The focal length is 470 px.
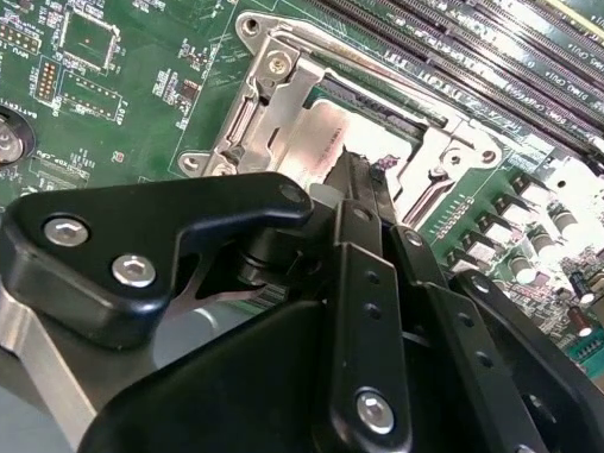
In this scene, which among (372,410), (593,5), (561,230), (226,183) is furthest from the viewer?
(561,230)

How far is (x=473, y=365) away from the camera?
0.079 m

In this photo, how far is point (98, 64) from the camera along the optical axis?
0.158 meters

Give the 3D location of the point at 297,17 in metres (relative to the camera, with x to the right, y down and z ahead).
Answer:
(-0.001, -0.065, 0.144)

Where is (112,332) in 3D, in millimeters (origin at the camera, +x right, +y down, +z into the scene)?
(-28, 15, 70)

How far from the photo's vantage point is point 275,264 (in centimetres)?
11.2

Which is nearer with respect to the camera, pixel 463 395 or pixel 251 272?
pixel 463 395

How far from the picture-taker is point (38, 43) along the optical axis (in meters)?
0.155

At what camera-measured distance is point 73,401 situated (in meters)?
0.067

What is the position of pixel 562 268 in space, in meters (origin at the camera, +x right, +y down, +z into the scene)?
(0.112, 0.018, 0.196)

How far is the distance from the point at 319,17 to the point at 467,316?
0.331ft

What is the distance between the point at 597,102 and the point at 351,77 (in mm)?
83

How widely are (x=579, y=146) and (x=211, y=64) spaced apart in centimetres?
13.0

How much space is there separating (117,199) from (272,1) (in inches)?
3.52

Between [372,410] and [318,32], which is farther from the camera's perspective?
[318,32]

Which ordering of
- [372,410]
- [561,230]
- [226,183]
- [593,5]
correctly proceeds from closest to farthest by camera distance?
[372,410] → [226,183] → [593,5] → [561,230]

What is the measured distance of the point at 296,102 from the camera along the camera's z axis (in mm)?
154

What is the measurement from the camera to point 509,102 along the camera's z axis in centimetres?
15.3

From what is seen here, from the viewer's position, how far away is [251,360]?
71 mm

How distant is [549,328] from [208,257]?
18.7 centimetres

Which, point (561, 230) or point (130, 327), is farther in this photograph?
point (561, 230)

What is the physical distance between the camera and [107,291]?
68 mm
